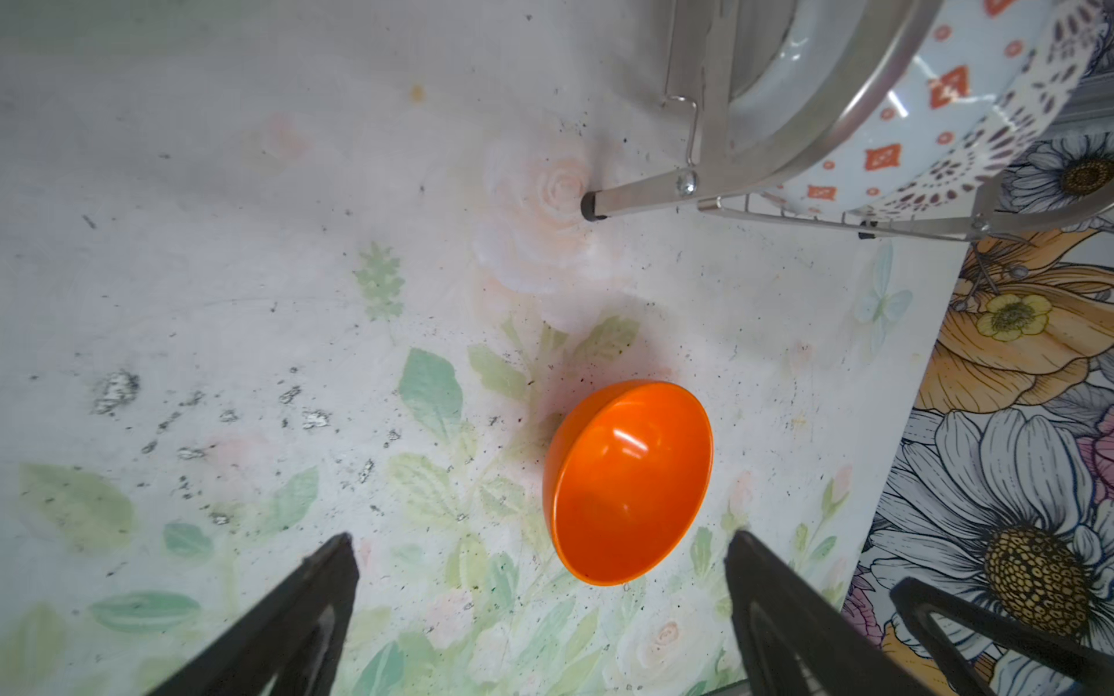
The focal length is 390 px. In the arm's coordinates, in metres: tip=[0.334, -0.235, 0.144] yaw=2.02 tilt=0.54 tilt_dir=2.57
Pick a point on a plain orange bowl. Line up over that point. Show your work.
Plain orange bowl: pixel (628, 460)
Spot straight below the gripper: (426, 391)
Gap right in the picture: about 0.124 m
Gap up in the picture: about -0.059 m
Picture right, in the arm's axes = (cos(yaw), sin(yaw)) = (cos(2.02), sin(2.02)) = (-0.434, 0.901)
Picture up, in the arm's axes = (-sin(yaw), cos(yaw)) = (-0.901, -0.434)
Move = gap right * picture right + gap up * picture up = 0.124 * (-0.434, 0.901) + (-0.059) * (-0.901, -0.434) = (-0.001, 0.137) m
Target = tip + move = (0.334, -0.235) + (-0.001, 0.137) = (0.333, -0.098) m
Distance to move = sqrt((-0.001)^2 + 0.137^2) = 0.137 m
Already lined up (within 0.02 m)? 0.137 >= 0.02, so no
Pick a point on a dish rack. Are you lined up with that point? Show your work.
Dish rack: pixel (713, 177)
Spot straight below the gripper: (426, 391)
Gap right in the picture: about 0.090 m
Gap up in the picture: about 0.093 m
Picture right, in the arm's axes = (cos(yaw), sin(yaw)) = (cos(2.02), sin(2.02)) = (-0.434, 0.901)
Picture up, in the arm's axes = (-sin(yaw), cos(yaw)) = (-0.901, -0.434)
Move = gap right * picture right + gap up * picture up = 0.090 * (-0.434, 0.901) + 0.093 * (-0.901, -0.434) = (-0.123, 0.041) m
Target = tip + move = (0.334, -0.235) + (-0.123, 0.041) = (0.211, -0.194) m
Distance to move = sqrt((-0.123)^2 + 0.041^2) = 0.130 m
Lined up (within 0.02 m)? 0.130 >= 0.02, so no
